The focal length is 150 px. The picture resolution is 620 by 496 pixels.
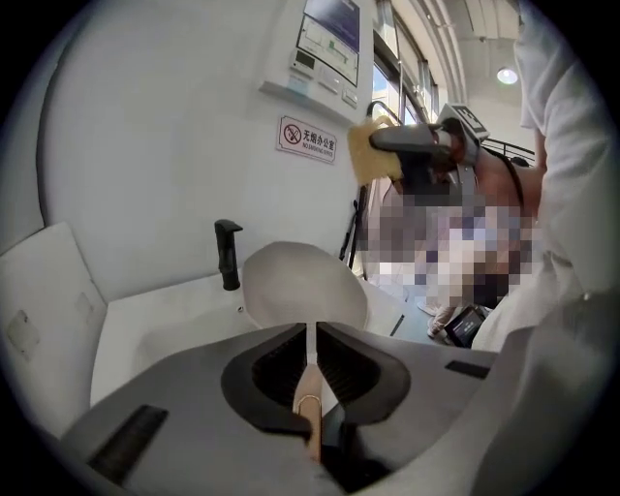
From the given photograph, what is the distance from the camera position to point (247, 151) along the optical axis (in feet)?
1.10

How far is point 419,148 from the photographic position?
4.99 inches

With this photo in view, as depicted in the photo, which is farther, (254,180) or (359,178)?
(254,180)

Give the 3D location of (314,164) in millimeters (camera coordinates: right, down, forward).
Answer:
(12, -304, 477)

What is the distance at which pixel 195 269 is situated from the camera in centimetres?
34.4

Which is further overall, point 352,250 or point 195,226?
point 352,250

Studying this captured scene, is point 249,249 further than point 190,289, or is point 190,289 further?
point 249,249

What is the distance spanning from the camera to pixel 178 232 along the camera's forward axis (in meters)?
0.29

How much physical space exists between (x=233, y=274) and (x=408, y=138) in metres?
0.42

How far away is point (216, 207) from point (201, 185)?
69 mm

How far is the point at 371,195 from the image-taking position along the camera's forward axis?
79.0 centimetres

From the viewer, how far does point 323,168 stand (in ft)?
1.65

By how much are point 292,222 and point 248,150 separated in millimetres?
265

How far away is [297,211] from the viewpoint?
50.8cm

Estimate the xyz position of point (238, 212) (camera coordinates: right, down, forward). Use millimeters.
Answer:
(-205, -104, 383)

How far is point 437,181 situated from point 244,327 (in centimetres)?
50.7

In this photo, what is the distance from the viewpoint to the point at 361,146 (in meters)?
0.16
